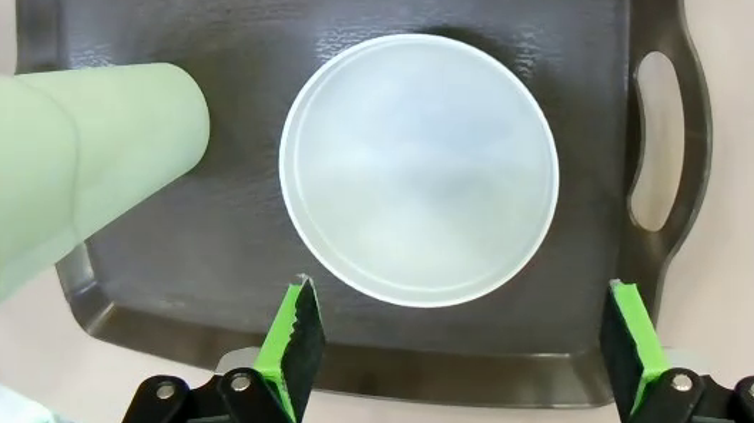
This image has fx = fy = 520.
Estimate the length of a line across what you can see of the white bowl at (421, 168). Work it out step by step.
Real span ≈ 11.5 cm
Opposite edges: (318, 70), (520, 271)
Span in pixels = √((520 − 318)² + (271 − 70)²) = 285 px
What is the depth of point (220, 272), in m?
0.287
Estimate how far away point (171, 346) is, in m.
0.292
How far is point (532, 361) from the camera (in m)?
0.276
